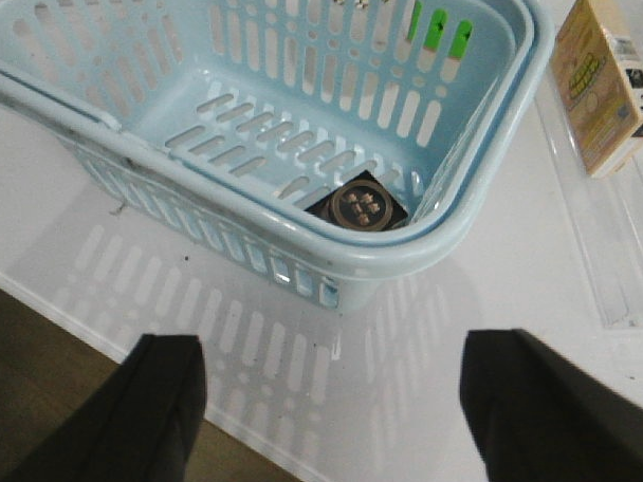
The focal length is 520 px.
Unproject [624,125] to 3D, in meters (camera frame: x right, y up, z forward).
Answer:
(0.242, 0.092, 0.417)

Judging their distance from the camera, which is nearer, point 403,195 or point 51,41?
point 51,41

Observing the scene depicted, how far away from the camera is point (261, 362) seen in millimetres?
393

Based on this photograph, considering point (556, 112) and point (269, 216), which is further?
point (556, 112)

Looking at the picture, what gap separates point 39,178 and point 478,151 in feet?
1.227

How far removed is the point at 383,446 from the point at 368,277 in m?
0.187

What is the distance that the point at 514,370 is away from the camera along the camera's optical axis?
0.097 meters

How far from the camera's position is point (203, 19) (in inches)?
18.09

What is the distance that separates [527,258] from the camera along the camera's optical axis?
0.441 meters

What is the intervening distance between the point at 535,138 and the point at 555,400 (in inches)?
17.95

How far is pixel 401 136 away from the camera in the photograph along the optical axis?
1.491 feet

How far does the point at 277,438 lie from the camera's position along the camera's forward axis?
1.222 feet

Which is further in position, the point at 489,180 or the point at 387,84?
the point at 387,84

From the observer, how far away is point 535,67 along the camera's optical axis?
285 millimetres

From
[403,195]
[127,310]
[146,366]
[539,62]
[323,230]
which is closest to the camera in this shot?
[146,366]

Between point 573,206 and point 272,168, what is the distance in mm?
270

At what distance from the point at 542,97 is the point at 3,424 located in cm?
113.9

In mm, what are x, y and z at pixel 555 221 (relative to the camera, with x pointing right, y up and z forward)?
(205, 17, 458)

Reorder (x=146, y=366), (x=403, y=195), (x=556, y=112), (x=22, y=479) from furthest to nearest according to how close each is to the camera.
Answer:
1. (x=556, y=112)
2. (x=403, y=195)
3. (x=146, y=366)
4. (x=22, y=479)

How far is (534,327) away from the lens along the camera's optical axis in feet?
1.363

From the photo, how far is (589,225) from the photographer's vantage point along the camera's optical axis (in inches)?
18.04

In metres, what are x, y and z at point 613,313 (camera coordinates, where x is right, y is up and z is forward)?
(0.236, -0.058, 0.424)

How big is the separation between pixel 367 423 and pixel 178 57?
0.353 meters
